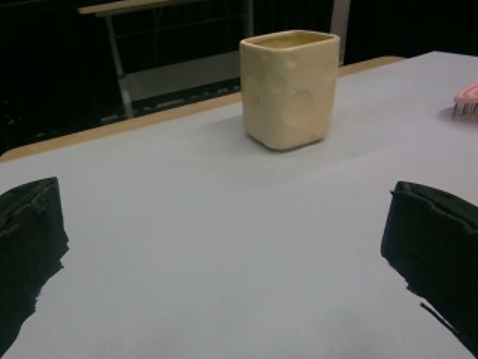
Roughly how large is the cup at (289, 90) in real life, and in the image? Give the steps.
Real size ≈ 13.7 cm
Edge pixels: (289, 32), (289, 148)
Apparent size = 148 - 32 = 116 px
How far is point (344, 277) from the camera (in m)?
0.214
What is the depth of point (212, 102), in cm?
58.2
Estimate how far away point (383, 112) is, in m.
0.421
